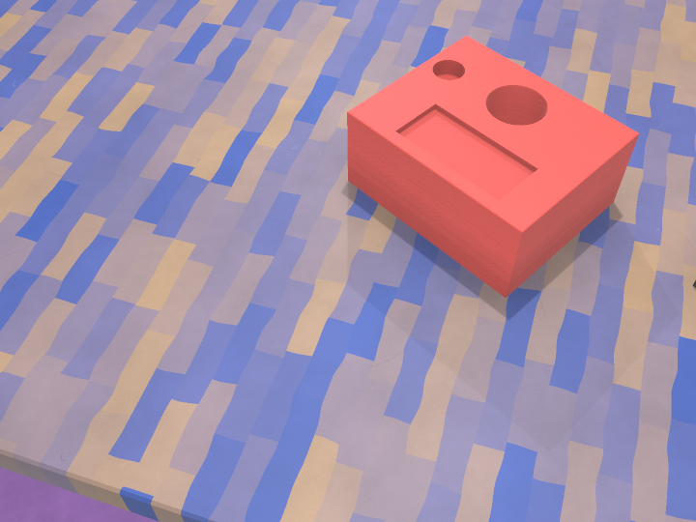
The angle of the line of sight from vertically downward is 38°.
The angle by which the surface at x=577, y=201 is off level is 90°.
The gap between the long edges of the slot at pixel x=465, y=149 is 3.9 cm.
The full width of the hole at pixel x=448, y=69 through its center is 2.3 cm.
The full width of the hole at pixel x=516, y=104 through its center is 4.1 cm.
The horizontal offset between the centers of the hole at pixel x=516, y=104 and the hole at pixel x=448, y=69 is 5.7 cm.
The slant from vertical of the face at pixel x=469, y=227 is 0°.
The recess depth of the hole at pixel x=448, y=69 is 1.2 cm.
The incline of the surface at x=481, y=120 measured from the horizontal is 0°.
